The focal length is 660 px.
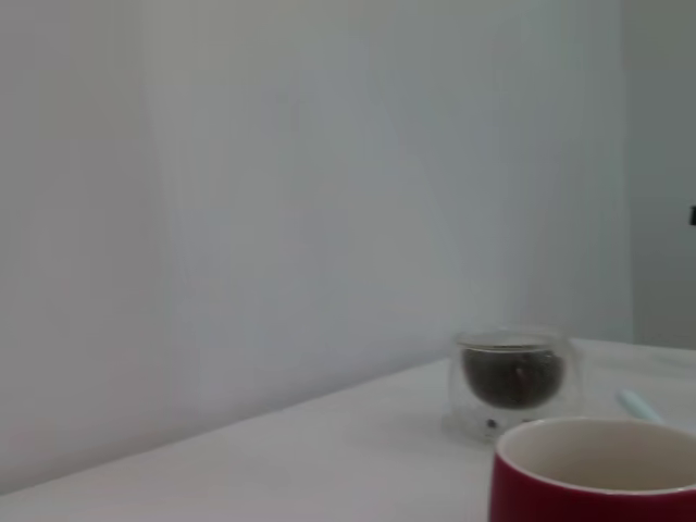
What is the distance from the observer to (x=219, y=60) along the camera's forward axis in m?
0.58

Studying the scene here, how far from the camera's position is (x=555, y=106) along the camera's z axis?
927 mm

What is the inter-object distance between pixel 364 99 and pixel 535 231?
351 mm

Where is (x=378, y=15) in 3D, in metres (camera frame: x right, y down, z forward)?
(0.040, -0.260, 0.699)

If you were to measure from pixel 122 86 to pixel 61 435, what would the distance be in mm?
276

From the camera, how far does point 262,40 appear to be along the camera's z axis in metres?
0.60

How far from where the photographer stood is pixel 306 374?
0.67 m

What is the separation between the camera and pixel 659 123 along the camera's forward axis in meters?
1.05

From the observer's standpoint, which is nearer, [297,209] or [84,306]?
[84,306]

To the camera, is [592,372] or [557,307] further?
[557,307]

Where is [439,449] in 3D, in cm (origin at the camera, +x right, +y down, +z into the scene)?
(7.5, 14.1, 50.5)

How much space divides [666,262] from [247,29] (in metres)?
0.80

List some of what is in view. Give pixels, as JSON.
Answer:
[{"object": "glass", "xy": [511, 381]}]

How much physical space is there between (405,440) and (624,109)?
30.40 inches

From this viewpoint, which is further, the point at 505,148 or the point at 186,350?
the point at 505,148

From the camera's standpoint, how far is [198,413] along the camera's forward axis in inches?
23.27

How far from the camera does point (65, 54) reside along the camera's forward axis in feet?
1.62

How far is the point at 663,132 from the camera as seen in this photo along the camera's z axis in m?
1.05
